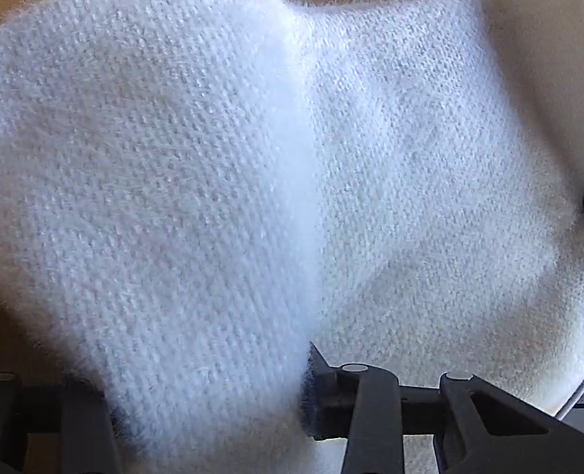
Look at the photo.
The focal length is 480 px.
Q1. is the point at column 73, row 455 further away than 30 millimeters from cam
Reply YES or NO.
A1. YES

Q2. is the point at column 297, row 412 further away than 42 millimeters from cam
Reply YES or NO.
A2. YES

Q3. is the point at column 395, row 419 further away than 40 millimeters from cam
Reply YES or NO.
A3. YES

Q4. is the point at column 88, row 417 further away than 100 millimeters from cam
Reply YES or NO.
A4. NO

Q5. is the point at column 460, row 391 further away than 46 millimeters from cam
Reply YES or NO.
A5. YES

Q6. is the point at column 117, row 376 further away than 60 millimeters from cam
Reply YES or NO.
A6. YES

